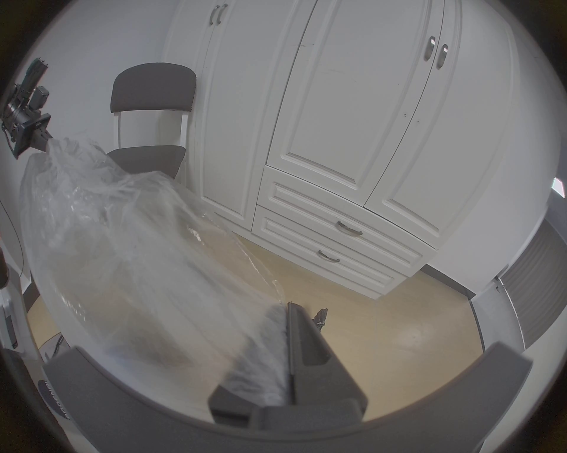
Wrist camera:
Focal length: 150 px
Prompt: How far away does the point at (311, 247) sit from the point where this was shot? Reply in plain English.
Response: Approximately 27.6 inches.

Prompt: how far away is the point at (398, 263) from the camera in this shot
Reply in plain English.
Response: Close to 22.3 inches.

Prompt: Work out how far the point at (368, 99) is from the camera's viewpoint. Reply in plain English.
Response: It's 13.1 inches away.

